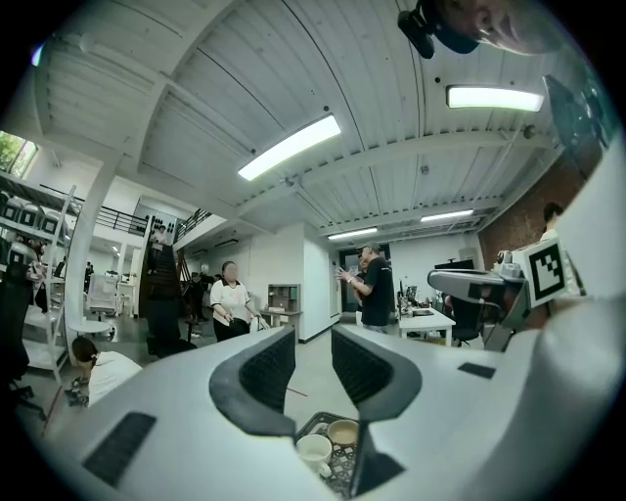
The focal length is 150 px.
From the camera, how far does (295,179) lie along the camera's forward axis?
2.140 m

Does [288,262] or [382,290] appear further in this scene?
[288,262]

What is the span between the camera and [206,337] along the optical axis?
209.4 centimetres

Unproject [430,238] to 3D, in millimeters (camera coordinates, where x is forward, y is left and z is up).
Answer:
(4014, -3916, 454)

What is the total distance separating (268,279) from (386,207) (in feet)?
10.975

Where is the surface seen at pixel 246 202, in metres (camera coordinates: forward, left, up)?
(2.759, 1.280, 1.013)

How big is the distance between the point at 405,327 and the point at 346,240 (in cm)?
352.6

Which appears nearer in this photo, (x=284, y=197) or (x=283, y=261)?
(x=284, y=197)

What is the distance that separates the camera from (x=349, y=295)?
5000 mm

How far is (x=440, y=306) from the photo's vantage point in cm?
240.0

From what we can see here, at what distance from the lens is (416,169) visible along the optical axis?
6.061 feet

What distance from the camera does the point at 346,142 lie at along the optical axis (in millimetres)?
1546

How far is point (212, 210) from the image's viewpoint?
2505mm

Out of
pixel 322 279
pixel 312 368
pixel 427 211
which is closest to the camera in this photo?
pixel 312 368

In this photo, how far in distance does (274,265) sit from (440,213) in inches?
158.69

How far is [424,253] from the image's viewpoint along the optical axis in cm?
403.2

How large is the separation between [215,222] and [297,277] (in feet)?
8.064

